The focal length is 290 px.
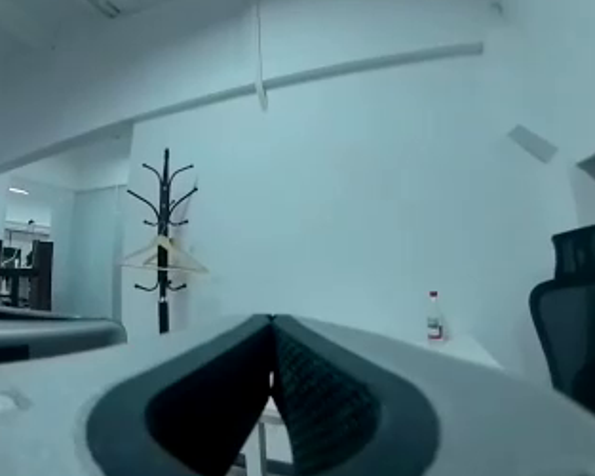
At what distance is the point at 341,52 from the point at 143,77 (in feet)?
5.045

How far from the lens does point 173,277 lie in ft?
5.528

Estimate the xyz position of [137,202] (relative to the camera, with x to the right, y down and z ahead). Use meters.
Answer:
(-1.064, -0.200, 1.750)

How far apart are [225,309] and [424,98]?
1559 millimetres

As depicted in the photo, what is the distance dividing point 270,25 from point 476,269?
1.842 m

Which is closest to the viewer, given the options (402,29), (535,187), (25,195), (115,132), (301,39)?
(535,187)

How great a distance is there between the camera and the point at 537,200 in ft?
3.867

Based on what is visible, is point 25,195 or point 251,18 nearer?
point 251,18

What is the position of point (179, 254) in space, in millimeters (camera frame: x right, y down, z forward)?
(-611, 101, 1453)

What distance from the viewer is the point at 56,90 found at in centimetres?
216.5

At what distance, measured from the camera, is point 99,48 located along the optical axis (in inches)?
79.50

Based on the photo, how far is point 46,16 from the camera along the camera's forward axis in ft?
6.199

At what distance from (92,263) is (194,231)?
3.292m

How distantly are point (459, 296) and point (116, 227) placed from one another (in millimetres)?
4087

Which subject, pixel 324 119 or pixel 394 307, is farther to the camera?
pixel 324 119

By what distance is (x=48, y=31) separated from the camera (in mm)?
2132

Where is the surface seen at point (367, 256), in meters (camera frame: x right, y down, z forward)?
(0.335, 0.091, 1.389)

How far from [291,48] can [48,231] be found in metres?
5.007

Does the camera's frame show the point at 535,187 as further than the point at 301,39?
No

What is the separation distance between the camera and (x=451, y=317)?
127.4 centimetres

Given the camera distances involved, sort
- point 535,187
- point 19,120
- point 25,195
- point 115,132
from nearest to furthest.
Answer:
point 535,187 < point 115,132 < point 19,120 < point 25,195

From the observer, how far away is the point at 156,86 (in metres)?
1.756

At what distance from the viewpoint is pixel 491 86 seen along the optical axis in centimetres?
123.8
